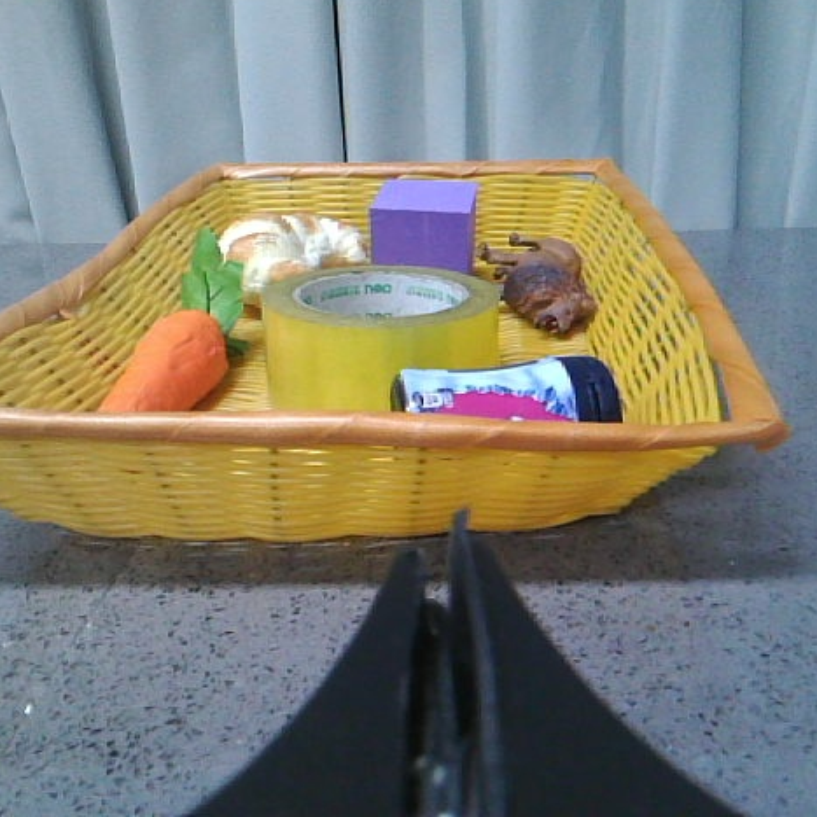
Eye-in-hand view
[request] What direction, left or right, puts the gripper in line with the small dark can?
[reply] right
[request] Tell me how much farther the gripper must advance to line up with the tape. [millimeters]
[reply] 239 millimeters
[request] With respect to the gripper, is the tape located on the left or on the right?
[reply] left
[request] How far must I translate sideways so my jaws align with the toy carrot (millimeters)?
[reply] left: 121 millimeters
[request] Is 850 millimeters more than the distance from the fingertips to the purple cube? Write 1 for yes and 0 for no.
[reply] 1
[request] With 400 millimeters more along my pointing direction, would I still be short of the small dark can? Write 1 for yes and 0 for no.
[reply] 0
